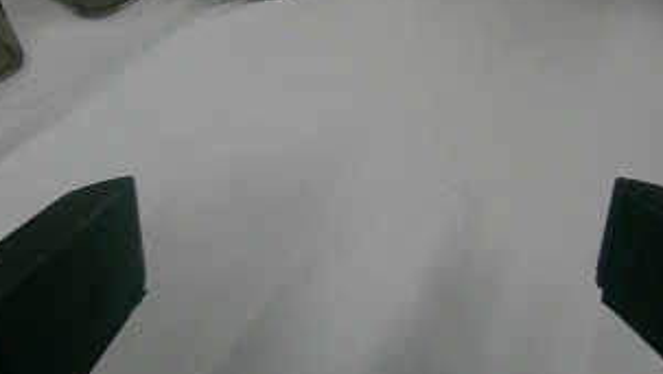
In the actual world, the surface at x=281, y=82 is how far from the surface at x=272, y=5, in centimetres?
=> 5.3 centimetres
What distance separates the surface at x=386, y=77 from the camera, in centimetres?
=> 19.8 centimetres
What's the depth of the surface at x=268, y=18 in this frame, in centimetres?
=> 21.2 centimetres
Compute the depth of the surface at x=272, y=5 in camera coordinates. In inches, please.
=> 8.6 inches
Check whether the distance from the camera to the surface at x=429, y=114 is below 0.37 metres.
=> yep
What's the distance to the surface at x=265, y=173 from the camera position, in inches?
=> 6.3 inches
